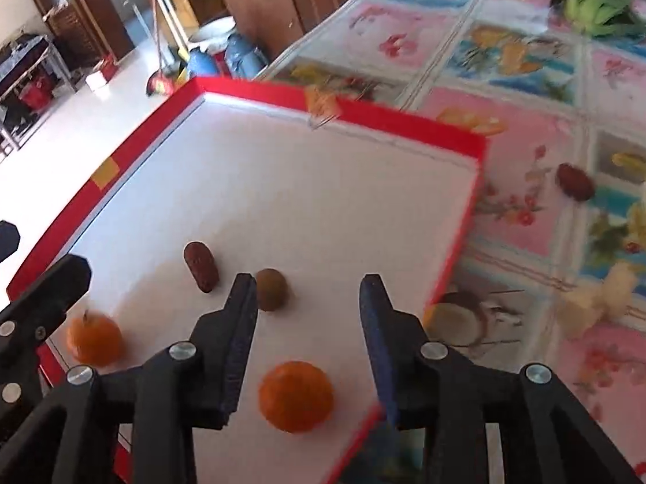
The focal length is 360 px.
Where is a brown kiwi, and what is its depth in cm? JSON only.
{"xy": [272, 289], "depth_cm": 17.5}
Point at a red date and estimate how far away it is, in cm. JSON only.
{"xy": [201, 266], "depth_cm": 19.1}
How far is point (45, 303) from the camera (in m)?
0.099
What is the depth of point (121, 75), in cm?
267.8
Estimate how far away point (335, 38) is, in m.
0.359
